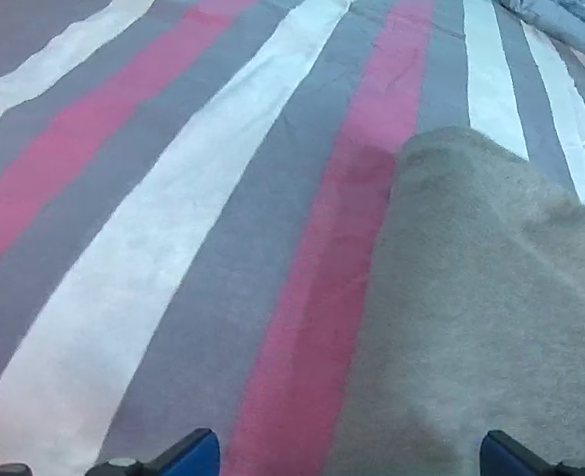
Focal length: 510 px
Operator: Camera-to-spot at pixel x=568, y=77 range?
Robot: I'd estimate 60.7 centimetres.
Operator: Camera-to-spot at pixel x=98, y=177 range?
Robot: I'd estimate 28.9 centimetres.
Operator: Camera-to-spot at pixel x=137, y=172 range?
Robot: I'd estimate 29.7 centimetres.
